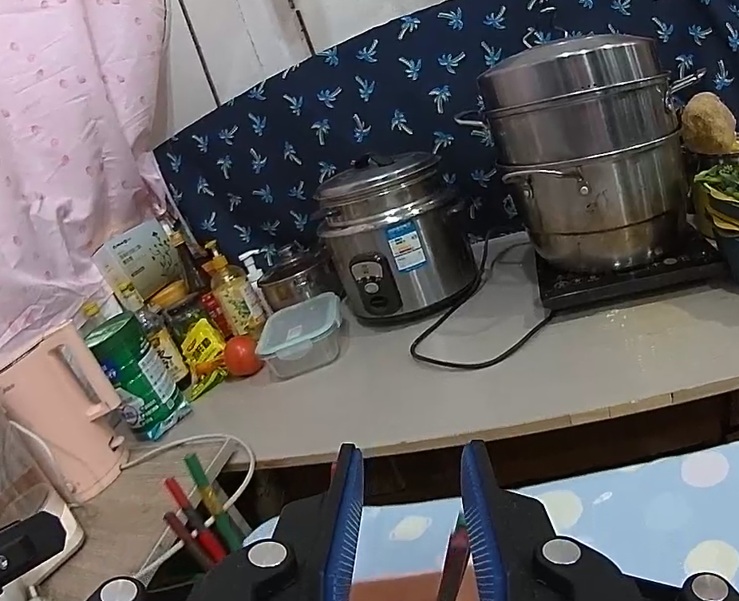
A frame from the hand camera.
Which is farther from the spot the photo was taken from, pixel (x=209, y=149) or pixel (x=518, y=418)?
pixel (x=209, y=149)
Is pixel (x=522, y=381) less than 100 cm away from where the picture was taken?
yes
distance from camera to pixel (x=195, y=287)?
about 107.3 cm
